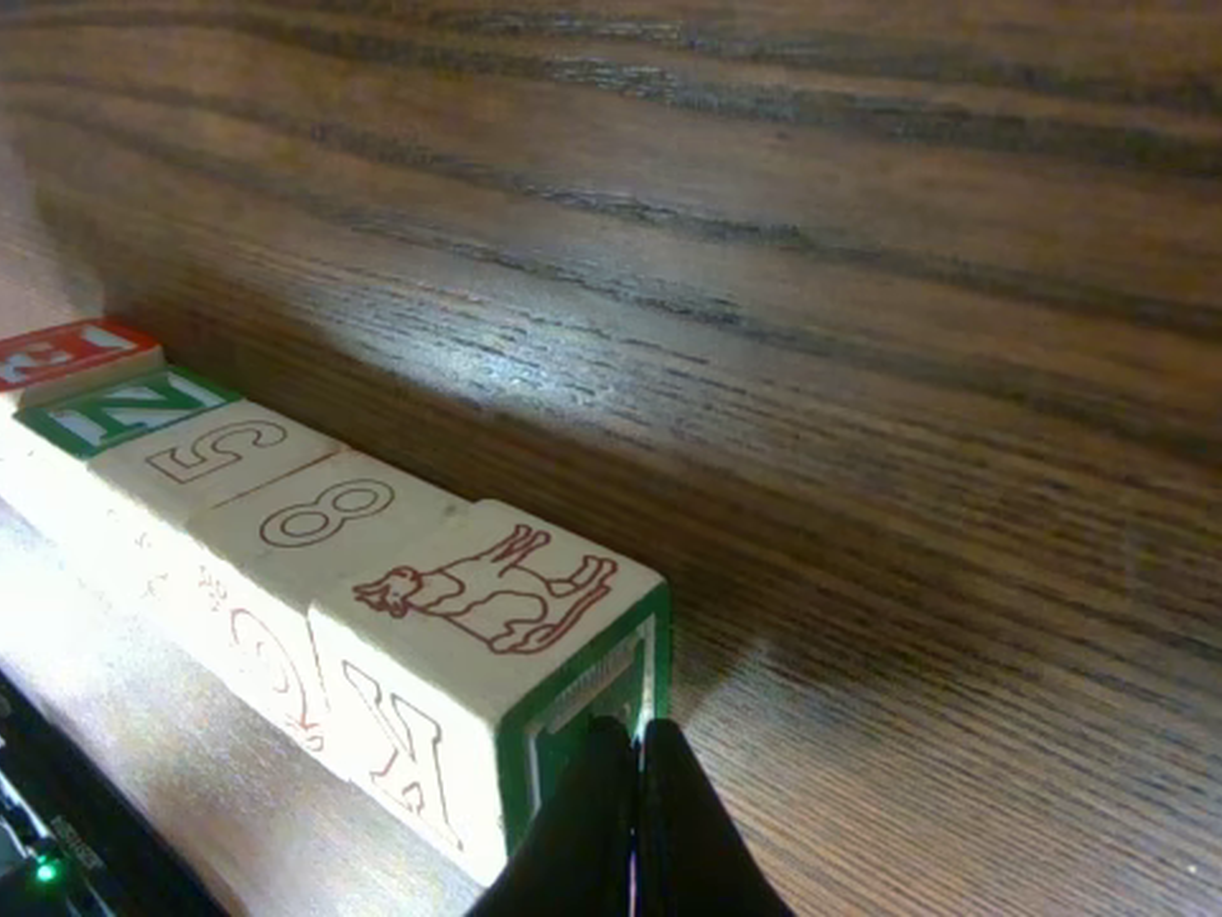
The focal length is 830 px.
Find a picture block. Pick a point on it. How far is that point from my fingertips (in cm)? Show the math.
Where the fingertips would meet: pixel (627, 759), depth ≈ 9.5 cm
Picture block: pixel (492, 632), depth ≈ 9.0 cm
Ahead = object depth - fingertip depth = 9.0 - 9.5 = -0.5 cm
Right of the fingertips ≈ -1.5 cm
Down from the fingertips ≈ -1.6 cm
Total distance = sqrt(ahead^2 + right^2 + down^2) = sqrt((-0.5)^2 + (-1.5)^2 + (-1.6)^2) = 2.2 cm
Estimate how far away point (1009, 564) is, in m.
0.071
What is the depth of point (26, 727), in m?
0.449
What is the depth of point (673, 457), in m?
0.091
